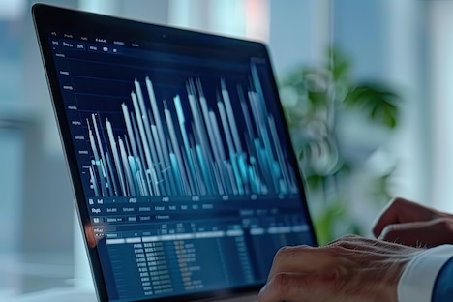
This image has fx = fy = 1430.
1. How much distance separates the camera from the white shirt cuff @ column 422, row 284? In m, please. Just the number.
0.968
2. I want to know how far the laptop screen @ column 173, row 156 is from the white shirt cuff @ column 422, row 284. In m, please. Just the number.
0.334
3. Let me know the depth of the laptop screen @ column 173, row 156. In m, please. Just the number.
1.225
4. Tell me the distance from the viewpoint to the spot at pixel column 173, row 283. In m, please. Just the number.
1.177
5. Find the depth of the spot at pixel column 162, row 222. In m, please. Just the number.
1.187
